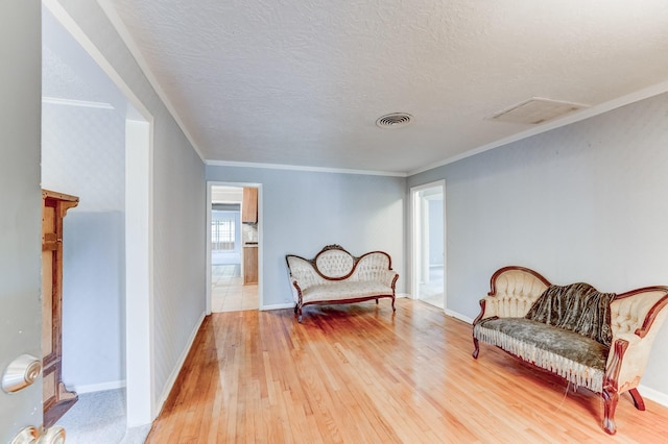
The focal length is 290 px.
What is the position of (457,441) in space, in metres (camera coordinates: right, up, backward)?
(0.75, -1.34, -1.78)

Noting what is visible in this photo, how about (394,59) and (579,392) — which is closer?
(394,59)

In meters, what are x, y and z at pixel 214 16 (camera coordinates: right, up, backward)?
(-0.58, 1.00, -1.42)

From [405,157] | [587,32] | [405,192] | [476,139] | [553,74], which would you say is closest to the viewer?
[587,32]

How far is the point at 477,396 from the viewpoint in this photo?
2246 mm

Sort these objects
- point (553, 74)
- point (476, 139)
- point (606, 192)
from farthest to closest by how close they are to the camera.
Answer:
point (476, 139), point (606, 192), point (553, 74)

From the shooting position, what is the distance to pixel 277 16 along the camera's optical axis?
56.3 inches

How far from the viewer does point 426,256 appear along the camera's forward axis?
19.4 ft

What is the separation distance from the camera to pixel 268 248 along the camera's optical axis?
468cm

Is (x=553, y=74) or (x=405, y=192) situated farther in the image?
(x=405, y=192)

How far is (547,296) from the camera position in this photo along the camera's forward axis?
2818mm

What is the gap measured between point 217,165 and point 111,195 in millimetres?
2226

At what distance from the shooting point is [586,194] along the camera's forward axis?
2.69 metres

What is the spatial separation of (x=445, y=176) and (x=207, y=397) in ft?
13.3

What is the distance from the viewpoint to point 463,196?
414cm

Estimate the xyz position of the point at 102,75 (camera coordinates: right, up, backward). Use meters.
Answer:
(-1.06, 0.67, -1.34)

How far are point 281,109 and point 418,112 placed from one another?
1.21 meters

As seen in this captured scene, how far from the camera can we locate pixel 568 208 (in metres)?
2.84

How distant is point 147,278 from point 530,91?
3.03 m

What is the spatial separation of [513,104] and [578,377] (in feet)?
7.01

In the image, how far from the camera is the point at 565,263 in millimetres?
2848

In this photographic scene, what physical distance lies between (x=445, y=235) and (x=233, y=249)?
12.7 meters

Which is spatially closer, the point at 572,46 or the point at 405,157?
the point at 572,46
